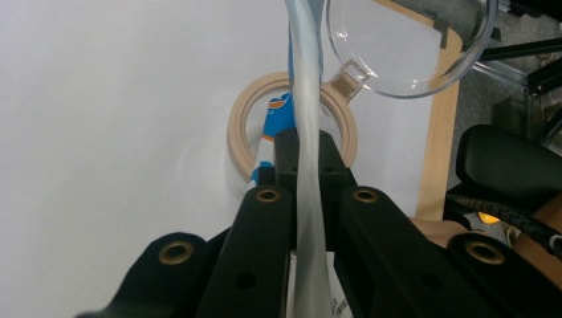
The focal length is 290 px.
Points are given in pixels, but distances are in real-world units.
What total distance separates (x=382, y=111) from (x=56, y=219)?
0.999 feet

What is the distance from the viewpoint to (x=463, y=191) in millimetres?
381

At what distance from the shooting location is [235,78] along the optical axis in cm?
27.6

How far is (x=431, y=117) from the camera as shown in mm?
324

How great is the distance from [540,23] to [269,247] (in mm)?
1894

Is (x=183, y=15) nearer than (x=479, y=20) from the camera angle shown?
No

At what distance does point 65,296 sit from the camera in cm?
20.3

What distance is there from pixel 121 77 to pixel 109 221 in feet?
0.411

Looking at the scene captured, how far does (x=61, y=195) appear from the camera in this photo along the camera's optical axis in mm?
219

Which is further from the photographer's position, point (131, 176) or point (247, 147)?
point (131, 176)

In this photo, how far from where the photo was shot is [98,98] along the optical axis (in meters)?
0.244

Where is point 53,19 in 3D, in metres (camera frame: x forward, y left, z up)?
(0.254, 0.202, 0.125)

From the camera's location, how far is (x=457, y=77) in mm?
135

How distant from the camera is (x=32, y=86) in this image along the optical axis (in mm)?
235

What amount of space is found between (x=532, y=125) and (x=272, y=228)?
1512 millimetres

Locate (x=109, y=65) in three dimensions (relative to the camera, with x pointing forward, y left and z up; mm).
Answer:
(253, 152, 83)

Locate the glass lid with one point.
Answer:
(404, 45)
